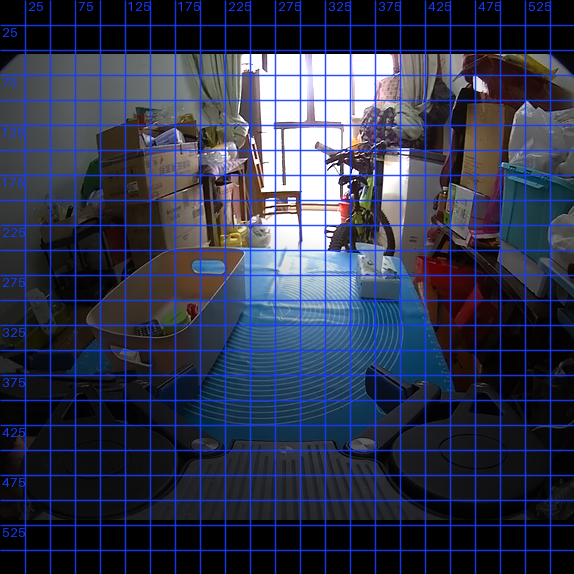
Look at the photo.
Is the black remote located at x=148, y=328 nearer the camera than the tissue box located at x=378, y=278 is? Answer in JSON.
{"value": true}
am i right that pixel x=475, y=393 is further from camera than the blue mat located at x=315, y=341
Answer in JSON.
{"value": false}
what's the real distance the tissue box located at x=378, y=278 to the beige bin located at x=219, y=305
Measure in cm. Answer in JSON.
{"value_cm": 34.1}
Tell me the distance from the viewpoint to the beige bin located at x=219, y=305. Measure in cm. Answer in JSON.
{"value_cm": 39.4}
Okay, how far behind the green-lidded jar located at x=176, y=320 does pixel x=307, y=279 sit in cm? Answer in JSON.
{"value_cm": 24.7}
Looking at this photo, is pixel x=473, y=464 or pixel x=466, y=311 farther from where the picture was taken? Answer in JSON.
{"value": "pixel x=466, y=311"}
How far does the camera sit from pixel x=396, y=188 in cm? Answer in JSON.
{"value_cm": 158.2}
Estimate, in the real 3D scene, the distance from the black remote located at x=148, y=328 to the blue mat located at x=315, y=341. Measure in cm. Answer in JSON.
{"value_cm": 30.2}
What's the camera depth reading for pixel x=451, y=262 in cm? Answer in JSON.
{"value_cm": 114.7}
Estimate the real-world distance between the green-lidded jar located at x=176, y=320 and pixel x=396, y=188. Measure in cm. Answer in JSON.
{"value_cm": 170.1}
